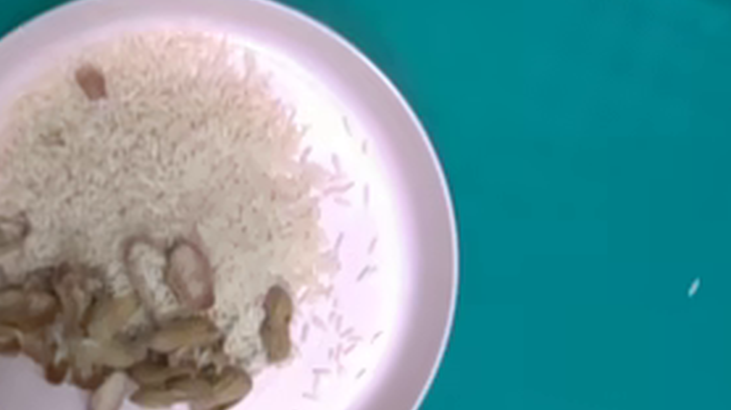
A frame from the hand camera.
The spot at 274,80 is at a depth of 285 millimeters.
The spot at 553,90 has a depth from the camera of 320 millimeters.
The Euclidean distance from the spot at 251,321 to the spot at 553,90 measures 133 millimeters.
